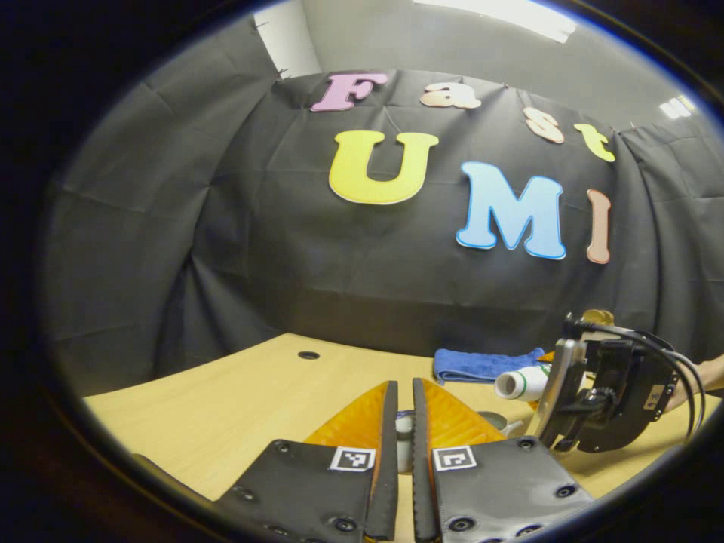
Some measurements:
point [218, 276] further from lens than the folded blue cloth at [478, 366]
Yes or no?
yes

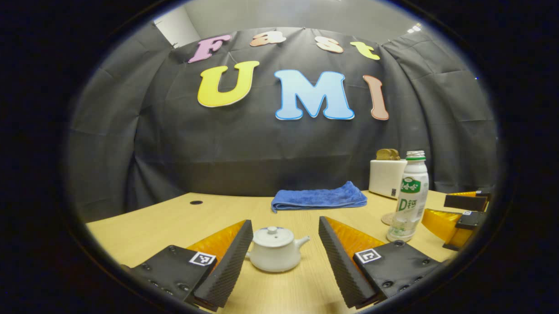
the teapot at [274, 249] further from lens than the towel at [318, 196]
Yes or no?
no

